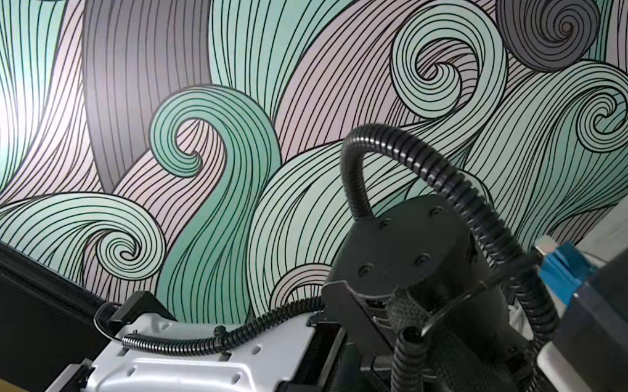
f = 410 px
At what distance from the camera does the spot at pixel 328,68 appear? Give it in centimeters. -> 63.2
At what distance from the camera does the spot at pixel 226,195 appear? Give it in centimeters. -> 73.5
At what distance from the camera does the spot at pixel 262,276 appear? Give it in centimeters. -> 77.6
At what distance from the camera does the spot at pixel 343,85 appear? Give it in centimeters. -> 63.6
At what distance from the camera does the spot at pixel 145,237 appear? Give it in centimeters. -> 79.0
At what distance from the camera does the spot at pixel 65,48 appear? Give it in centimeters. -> 70.1
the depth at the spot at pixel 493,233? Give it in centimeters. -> 13.2
